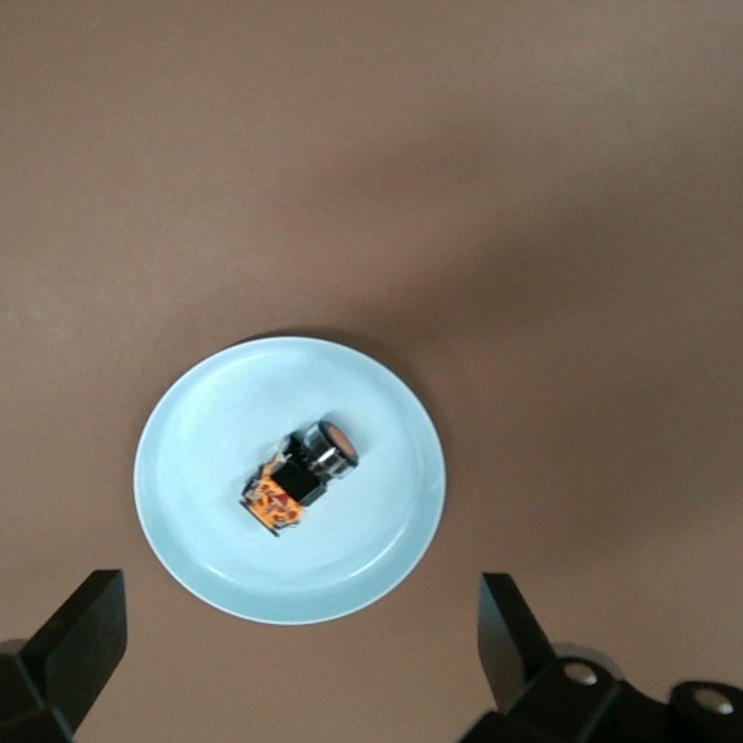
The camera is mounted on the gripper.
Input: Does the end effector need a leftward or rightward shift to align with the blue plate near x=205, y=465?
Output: Left, judging by the image.
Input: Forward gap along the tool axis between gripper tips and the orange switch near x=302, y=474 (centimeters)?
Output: 18.2 centimeters more.
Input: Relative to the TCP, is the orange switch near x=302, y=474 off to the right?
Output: no
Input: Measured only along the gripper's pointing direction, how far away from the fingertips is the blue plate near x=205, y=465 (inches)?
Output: 8.0 inches.
